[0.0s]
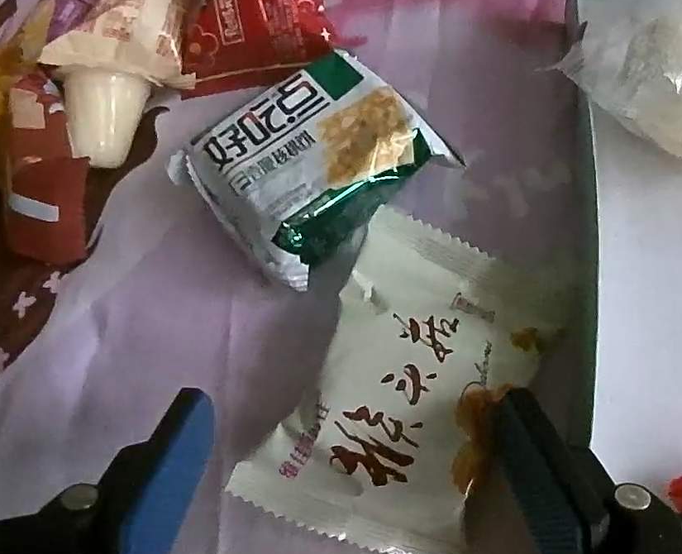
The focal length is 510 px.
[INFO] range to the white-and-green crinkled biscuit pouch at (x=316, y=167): 144 mm.
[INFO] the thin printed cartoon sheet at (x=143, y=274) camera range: 169 mm.
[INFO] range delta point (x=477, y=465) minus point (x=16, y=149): -29 mm.
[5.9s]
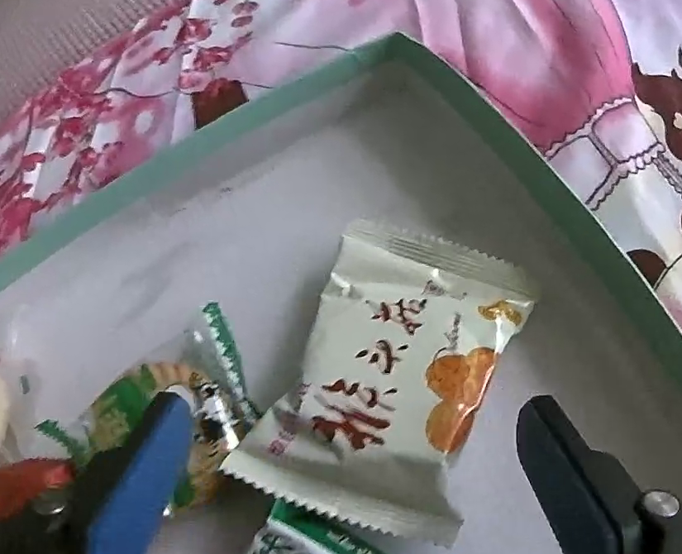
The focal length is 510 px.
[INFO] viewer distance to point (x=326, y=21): 241 mm.
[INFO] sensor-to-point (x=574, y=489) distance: 78 mm.
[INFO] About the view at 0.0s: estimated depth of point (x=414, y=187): 165 mm.
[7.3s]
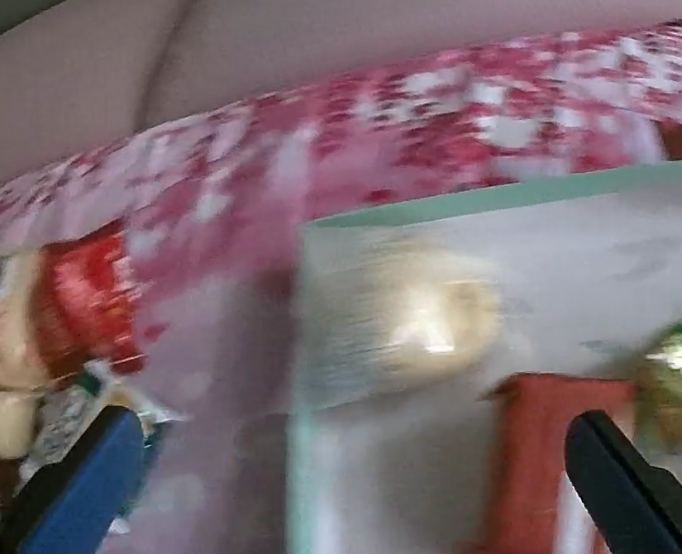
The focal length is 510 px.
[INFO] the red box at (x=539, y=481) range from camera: 138 mm.
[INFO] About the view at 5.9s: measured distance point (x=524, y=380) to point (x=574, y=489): 68 mm.
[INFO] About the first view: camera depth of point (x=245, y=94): 194 mm.
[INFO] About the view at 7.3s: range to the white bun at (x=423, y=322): 171 mm.
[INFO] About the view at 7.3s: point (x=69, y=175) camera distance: 356 mm.
